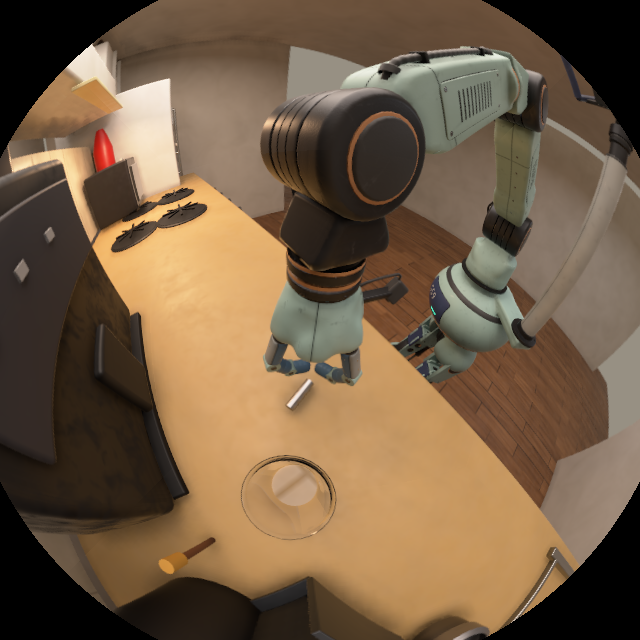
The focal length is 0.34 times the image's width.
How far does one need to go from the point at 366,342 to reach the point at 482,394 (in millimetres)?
1574

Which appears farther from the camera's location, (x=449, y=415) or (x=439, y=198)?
(x=439, y=198)

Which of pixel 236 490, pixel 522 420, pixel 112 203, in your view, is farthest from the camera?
pixel 522 420

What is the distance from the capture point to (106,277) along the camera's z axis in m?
0.28

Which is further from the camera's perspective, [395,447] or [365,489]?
[395,447]

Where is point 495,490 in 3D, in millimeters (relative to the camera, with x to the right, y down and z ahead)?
(323, 314, 211)

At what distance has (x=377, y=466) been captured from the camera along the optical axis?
0.27 m

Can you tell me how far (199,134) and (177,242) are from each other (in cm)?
216.2

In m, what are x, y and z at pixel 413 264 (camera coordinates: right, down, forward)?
(1.086, -0.645, 2.294)

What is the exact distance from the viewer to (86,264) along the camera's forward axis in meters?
0.21

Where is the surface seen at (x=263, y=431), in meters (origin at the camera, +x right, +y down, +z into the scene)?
(-0.086, 0.169, 0.290)

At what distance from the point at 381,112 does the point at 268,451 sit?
36.5 centimetres

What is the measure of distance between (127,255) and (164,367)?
23.90 inches

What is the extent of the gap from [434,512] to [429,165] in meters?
4.37

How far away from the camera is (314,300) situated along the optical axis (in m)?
0.16

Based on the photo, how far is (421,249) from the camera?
2.57m

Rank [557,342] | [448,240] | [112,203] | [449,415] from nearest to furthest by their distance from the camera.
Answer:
[449,415]
[112,203]
[557,342]
[448,240]

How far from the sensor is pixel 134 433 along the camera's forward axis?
19.5 cm

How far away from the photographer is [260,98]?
152.2 centimetres

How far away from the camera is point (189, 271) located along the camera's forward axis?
0.52 metres

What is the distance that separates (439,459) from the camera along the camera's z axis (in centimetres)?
26.7

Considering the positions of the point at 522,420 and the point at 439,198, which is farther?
the point at 439,198

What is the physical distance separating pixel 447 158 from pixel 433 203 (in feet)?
3.02
